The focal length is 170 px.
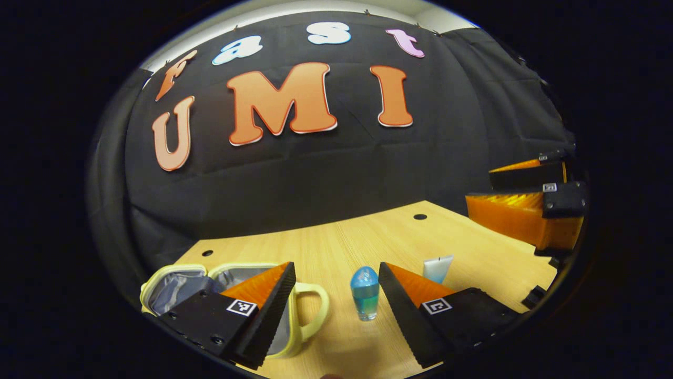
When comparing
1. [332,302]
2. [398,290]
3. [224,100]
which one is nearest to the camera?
[398,290]

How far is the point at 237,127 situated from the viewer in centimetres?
46.5

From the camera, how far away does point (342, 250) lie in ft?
1.577

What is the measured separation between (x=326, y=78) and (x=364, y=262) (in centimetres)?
68.8

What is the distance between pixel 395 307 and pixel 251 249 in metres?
0.580

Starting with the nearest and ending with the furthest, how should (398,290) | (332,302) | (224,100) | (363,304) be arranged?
1. (398,290)
2. (363,304)
3. (332,302)
4. (224,100)

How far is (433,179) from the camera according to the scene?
71.3 cm

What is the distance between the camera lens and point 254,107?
45.5cm

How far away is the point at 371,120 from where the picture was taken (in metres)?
0.558

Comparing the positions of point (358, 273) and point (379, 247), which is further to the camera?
point (379, 247)

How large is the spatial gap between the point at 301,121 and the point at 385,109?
32.0cm

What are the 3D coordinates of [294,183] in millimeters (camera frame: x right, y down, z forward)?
(-146, -37, 584)

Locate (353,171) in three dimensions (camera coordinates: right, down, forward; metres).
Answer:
(0.066, -0.087, 0.616)

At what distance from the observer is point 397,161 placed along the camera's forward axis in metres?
0.638

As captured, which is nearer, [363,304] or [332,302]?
[363,304]

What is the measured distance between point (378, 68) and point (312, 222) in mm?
760

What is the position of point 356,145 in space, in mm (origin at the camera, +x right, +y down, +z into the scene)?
(76, -193, 585)

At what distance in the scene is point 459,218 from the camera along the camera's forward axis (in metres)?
0.501

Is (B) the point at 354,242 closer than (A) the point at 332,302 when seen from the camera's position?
No

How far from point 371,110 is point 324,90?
193mm

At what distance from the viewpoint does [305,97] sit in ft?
1.589

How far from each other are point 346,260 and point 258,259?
0.947 ft

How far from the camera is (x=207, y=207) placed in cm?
53.2
